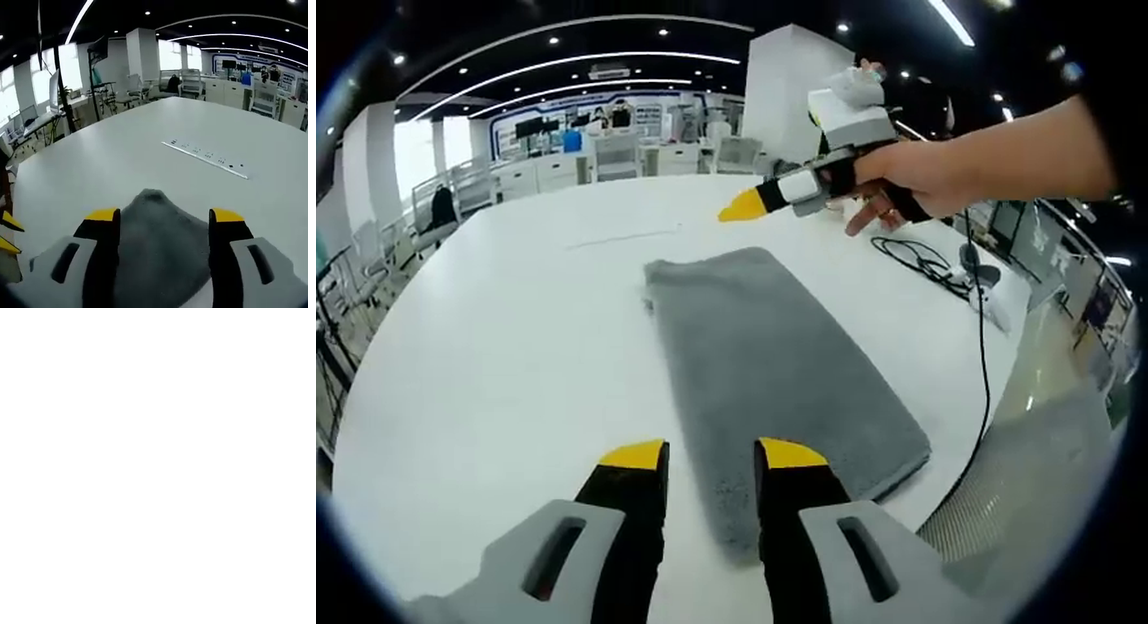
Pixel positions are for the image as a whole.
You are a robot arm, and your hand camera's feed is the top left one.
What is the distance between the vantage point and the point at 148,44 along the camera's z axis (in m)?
3.416

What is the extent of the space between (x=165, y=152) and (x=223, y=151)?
179 mm

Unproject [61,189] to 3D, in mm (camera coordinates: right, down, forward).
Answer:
(-254, 99, 304)

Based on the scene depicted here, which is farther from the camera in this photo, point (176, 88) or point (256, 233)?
point (176, 88)

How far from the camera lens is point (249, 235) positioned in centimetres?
5.3

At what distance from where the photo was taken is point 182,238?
18.4 cm

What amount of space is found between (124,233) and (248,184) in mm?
286

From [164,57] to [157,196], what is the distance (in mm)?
5875

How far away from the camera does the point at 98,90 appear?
6.970 ft

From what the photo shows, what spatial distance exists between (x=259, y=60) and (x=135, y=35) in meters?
5.657

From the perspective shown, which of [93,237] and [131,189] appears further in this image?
[131,189]

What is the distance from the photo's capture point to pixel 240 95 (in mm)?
1861

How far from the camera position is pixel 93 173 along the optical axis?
1.165 ft

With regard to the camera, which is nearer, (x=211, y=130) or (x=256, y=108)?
(x=211, y=130)

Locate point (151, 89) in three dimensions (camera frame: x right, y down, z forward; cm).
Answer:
(-7.9, -152.2, 293.3)

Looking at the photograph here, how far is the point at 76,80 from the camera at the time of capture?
3.360 m

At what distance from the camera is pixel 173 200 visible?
10.25 inches

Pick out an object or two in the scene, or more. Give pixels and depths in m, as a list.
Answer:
- towel (156, 212): 0.230 m
